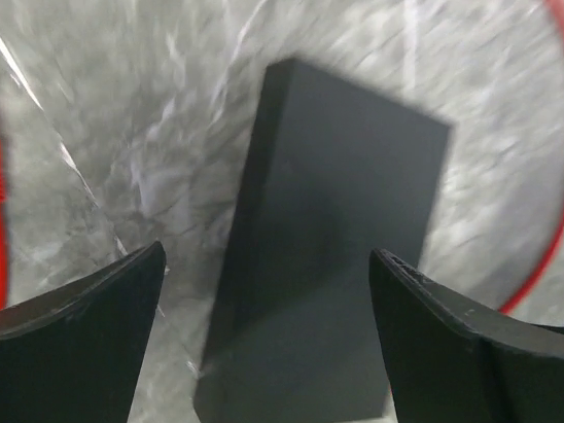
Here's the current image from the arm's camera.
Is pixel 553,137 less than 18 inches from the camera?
yes
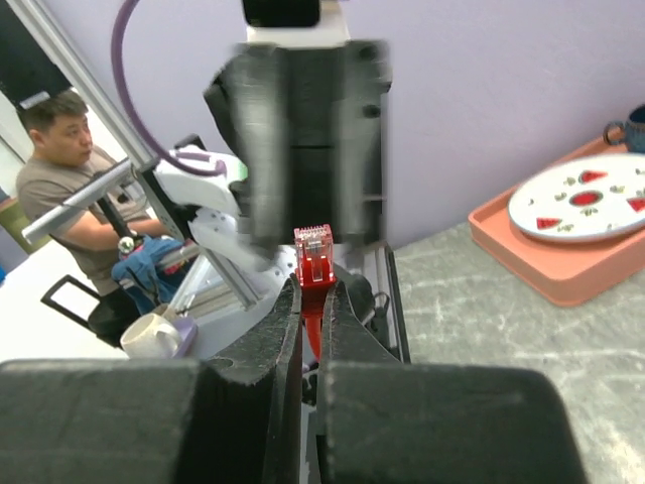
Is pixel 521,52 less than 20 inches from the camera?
no
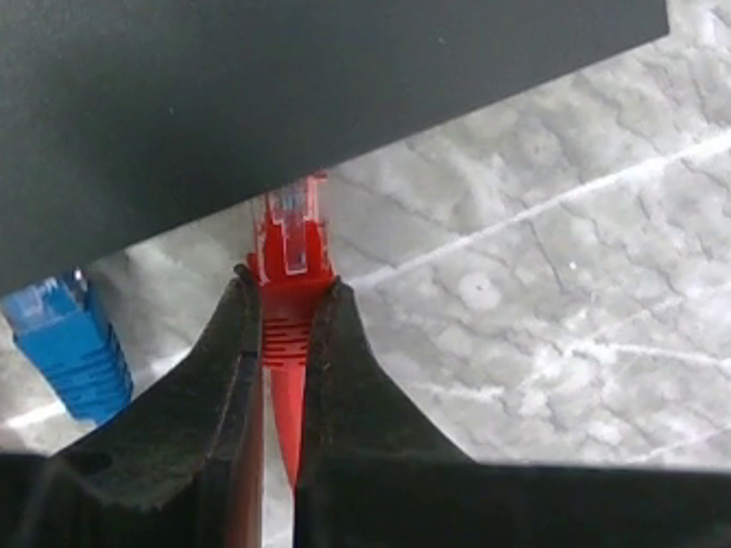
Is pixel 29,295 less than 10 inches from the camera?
yes
